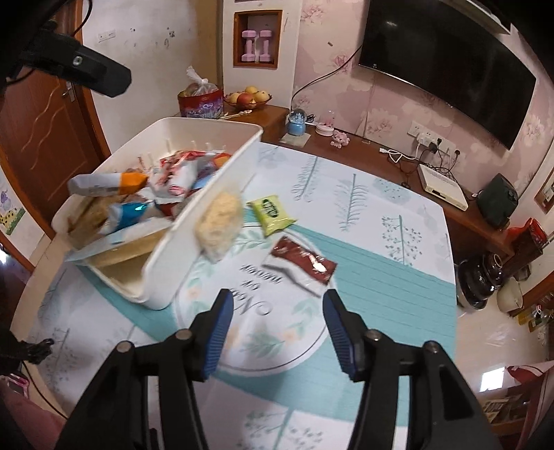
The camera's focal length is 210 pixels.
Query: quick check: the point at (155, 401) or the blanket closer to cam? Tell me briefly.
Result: I don't see any blanket in this image.
Query: Give a pixel on the green packet, and its distance along the optical axis in cm.
Result: (273, 211), 30.2 cm
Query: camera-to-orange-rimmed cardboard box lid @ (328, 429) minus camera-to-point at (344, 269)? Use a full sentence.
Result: I don't see any orange-rimmed cardboard box lid in this image.
Query: Does the photo show a fruit bowl? (Y/N)
Result: Y
Query: quick q: the white bin @ (162, 252) under 9.8 cm from the cam? (Y/N)
Result: N
Query: camera to the point at (293, 119) distance pls
Tell me briefly.
Result: The scene depth at the point at (293, 119) is 100.1 cm.
Query: How far is the point at (391, 295) from where the picture was taken? Use a full sentence.
Result: The range from the camera to the point at (391, 295) is 25.0 cm.
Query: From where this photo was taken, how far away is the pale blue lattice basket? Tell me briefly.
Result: I can't see the pale blue lattice basket here.
